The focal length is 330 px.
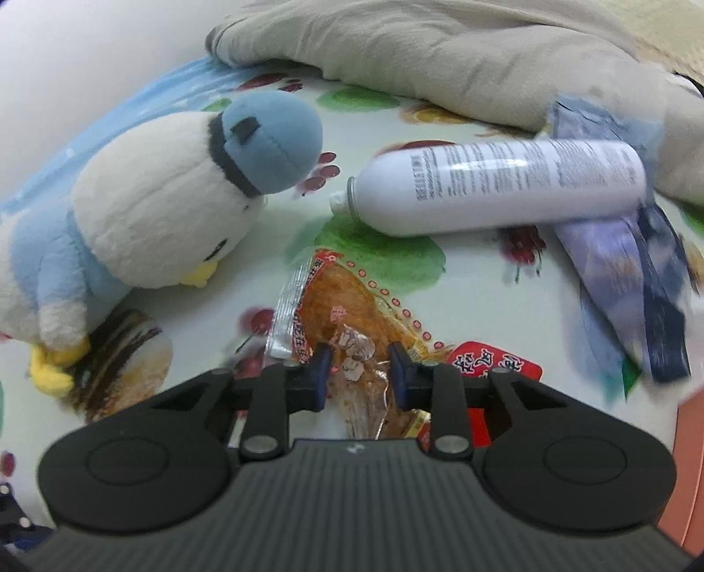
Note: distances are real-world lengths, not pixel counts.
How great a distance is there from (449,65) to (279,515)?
410 millimetres

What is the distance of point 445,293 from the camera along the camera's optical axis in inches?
7.93

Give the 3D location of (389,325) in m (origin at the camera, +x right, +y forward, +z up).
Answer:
(0.015, 0.156, -0.025)

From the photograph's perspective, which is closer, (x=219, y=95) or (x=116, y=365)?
(x=116, y=365)

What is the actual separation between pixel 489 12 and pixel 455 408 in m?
0.48

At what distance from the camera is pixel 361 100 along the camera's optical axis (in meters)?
0.39

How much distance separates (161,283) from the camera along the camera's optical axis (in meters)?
0.18

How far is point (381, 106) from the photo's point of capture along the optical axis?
14.74 inches

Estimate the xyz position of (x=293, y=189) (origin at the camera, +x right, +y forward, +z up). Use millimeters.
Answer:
(-55, 272, 72)

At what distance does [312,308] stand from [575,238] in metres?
0.18

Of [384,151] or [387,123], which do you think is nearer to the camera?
[384,151]

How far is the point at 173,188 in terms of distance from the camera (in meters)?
0.14

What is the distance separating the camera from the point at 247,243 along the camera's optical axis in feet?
0.77

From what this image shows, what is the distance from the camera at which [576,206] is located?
186mm

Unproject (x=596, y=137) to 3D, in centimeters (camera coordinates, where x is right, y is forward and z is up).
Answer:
(22.6, 22.9, 12.9)

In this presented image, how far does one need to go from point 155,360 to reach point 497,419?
0.20 meters

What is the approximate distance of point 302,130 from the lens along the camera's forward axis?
0.16 metres

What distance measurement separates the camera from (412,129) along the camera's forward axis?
33.4 centimetres

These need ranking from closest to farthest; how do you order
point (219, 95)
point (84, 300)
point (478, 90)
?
point (84, 300)
point (478, 90)
point (219, 95)

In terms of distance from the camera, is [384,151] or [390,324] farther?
[384,151]

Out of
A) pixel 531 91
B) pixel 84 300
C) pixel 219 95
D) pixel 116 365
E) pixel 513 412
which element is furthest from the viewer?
pixel 219 95

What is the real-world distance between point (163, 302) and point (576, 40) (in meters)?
0.56

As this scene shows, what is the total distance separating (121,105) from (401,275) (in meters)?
0.70
